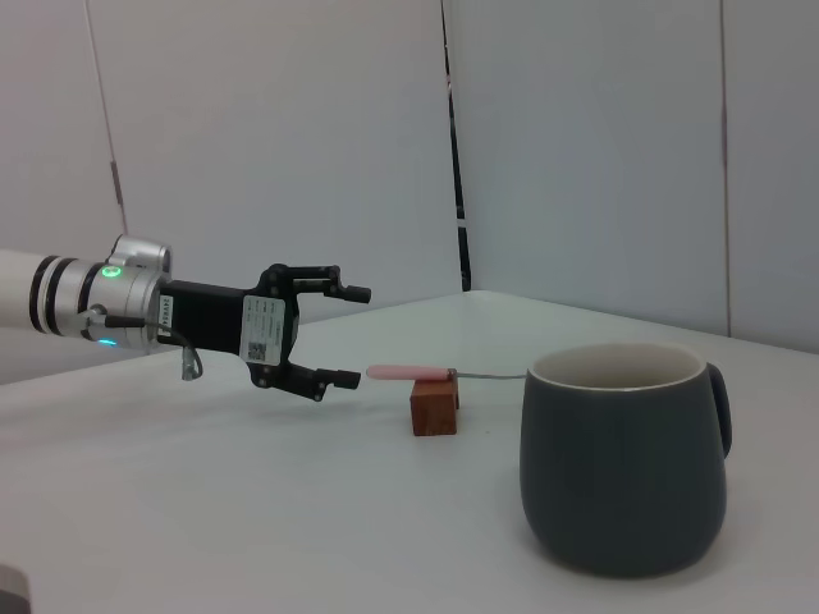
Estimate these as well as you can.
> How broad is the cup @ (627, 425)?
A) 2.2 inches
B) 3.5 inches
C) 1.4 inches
B
